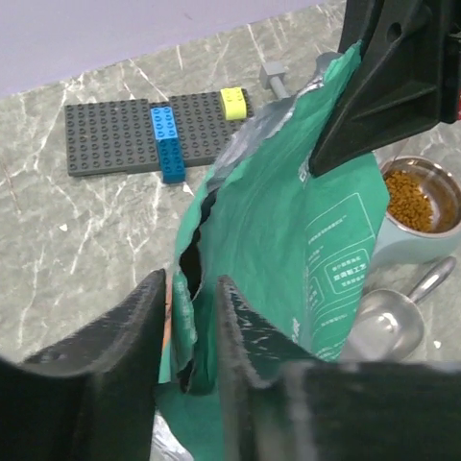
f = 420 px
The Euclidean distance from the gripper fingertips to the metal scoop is 0.44 meters.
